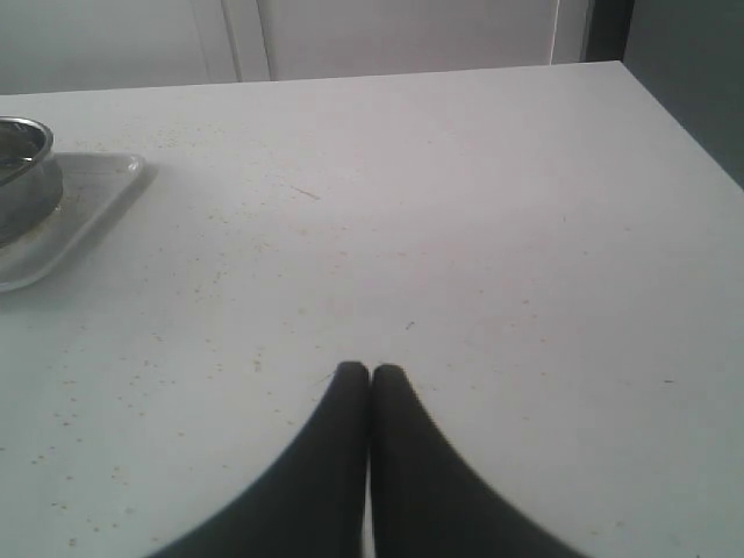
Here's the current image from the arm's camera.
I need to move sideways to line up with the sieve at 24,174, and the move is 25.5 centimetres left.
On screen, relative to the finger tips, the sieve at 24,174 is higher.
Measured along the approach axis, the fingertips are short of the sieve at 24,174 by 32.9 centimetres.
